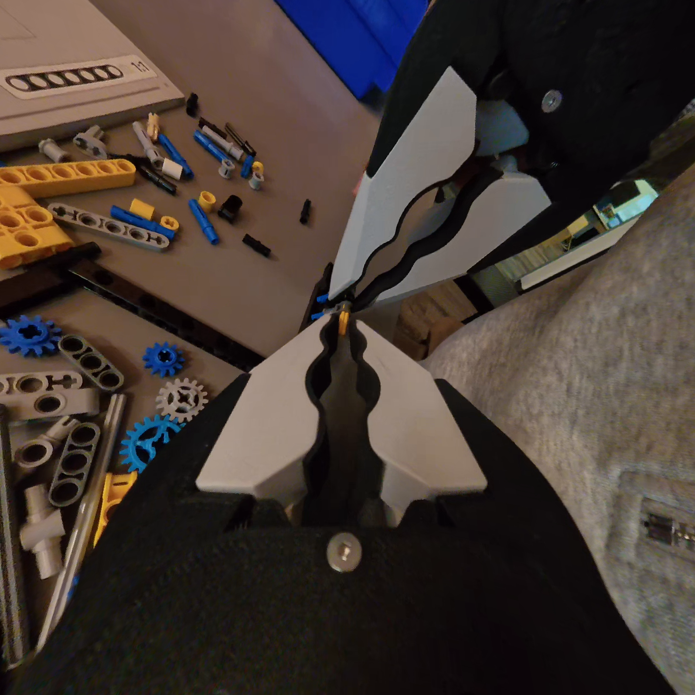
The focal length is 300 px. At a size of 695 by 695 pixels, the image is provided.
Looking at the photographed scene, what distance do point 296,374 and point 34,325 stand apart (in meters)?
0.09

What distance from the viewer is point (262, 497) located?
0.206 ft

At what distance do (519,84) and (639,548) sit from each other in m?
0.14

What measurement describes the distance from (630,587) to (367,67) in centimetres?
44.6

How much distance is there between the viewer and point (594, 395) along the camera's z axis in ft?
0.34

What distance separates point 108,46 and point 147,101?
33 mm

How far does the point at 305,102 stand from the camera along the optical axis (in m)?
0.27

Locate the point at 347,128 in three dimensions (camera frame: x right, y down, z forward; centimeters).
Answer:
(-0.1, -22.4, 30.7)

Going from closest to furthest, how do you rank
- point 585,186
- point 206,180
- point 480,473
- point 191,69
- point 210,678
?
point 210,678 → point 480,473 → point 585,186 → point 206,180 → point 191,69

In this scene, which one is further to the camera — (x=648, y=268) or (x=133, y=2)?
(x=133, y=2)

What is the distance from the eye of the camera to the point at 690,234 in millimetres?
112

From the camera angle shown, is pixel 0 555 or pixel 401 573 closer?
pixel 401 573

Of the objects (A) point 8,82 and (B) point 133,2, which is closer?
(A) point 8,82

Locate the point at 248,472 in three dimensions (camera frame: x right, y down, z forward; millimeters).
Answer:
(-22, 28, 67)

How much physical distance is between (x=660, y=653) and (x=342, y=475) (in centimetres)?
11.2

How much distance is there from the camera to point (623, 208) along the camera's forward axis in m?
3.33

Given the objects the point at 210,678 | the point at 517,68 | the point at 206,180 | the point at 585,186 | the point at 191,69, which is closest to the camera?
the point at 210,678

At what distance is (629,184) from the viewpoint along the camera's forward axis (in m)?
3.25

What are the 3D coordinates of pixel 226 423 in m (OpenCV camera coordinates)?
(-0.032, 0.020, 0.079)

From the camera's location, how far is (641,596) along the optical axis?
0.245ft

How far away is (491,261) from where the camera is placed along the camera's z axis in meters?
0.14

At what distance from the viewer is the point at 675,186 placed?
0.436ft

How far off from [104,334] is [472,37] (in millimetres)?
159
